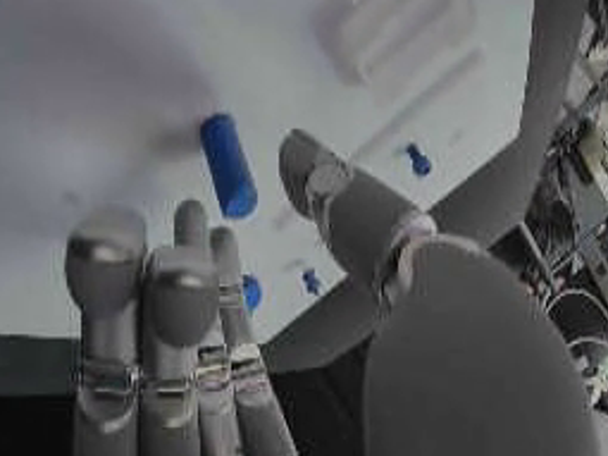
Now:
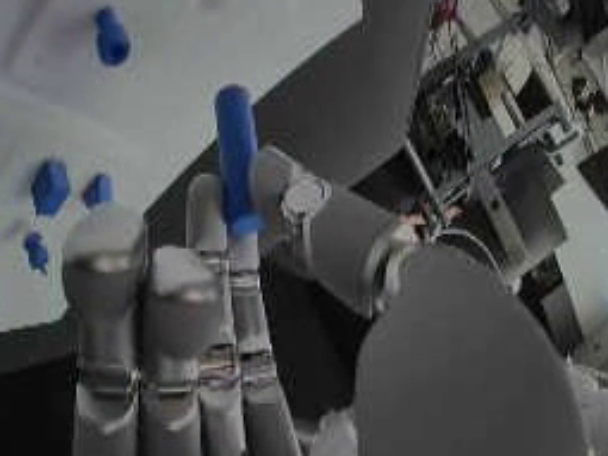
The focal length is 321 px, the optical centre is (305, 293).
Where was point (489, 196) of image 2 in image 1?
[596, 262]
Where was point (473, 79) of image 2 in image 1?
[574, 148]
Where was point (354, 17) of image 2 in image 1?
[510, 139]
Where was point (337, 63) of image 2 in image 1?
[496, 166]
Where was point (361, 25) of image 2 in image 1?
[514, 143]
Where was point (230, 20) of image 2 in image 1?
[455, 148]
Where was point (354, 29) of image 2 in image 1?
[508, 148]
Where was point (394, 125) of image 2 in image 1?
[520, 204]
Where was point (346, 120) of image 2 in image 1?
[491, 204]
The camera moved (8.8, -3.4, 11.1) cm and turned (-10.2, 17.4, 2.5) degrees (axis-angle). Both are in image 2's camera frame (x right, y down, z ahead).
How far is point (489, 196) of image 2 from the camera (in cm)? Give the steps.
In image 1: (596, 262)
Lens distortion: too large to triangulate
Depth ≈ 107.6 cm
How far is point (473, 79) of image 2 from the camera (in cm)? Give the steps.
In image 1: (574, 148)
Lens distortion: too large to triangulate
Depth ≈ 110.3 cm
